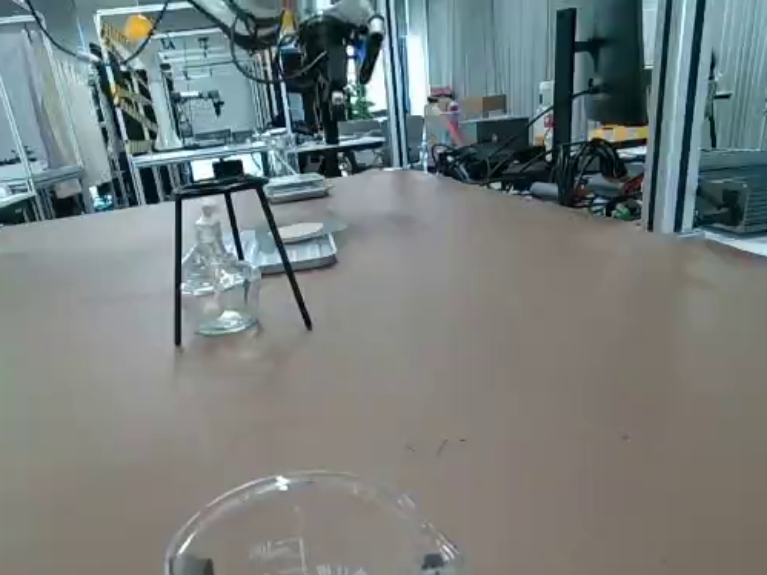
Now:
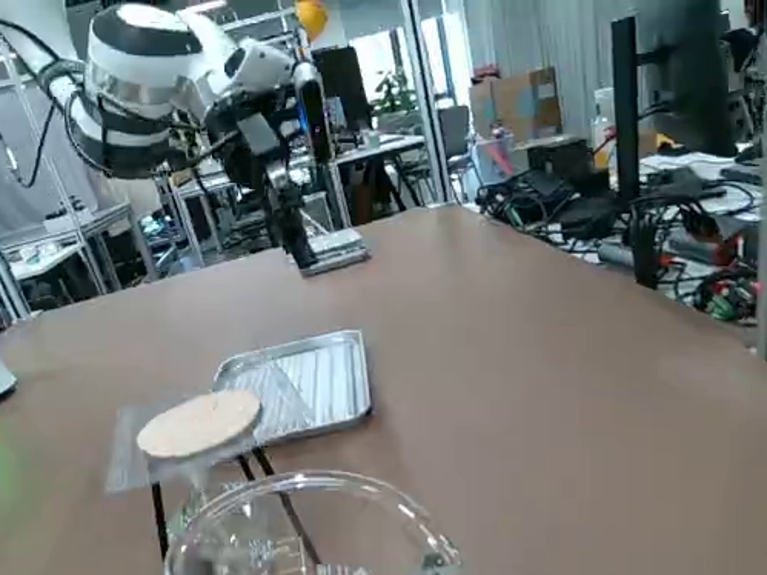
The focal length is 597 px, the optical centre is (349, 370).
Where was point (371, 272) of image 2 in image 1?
[331, 206]
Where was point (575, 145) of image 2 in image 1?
[518, 120]
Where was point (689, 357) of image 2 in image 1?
[592, 235]
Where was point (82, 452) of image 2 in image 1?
[71, 287]
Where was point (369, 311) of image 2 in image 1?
[332, 219]
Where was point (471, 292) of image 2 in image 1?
[421, 211]
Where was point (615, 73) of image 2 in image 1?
[556, 57]
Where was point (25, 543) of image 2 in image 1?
[29, 325]
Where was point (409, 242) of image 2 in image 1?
[367, 189]
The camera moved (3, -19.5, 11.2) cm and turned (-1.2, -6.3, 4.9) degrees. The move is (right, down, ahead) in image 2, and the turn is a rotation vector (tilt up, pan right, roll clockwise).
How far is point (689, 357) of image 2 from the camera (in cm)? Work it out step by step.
Match in image 1: (592, 235)
Lens distortion: small
Corrected for the turn = (592, 235) rotated by (1.2, 6.3, -4.9) degrees = (660, 190)
Parallax in y = 190 - 357 = -167 px
Pixels from centre = 190 - 370 = -180 px
Depth = (focal length * move down - pixels from centre * move ahead) / parallax = (597 * (-19.5) - (-180) * 11.2) / (-167) = (-11641.5 - (-2016)) / (-167) = -9625.5 / (-167) = 57.6 cm
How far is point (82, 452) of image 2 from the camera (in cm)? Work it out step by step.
Match in image 1: (71, 287)
Lens distortion: small
Corrected for the turn = (71, 287) rotated by (1.2, 6.3, -4.9) degrees = (140, 299)
Parallax in y = 299 - 452 = -153 px
Pixels from centre = 299 - 370 = -71 px
Depth = (focal length * move down - pixels from centre * move ahead) / parallax = (597 * (-19.5) - (-71) * 11.2) / (-153) = (-11641.5 - (-795.2)) / (-153) = -10846.3 / (-153) = 70.9 cm
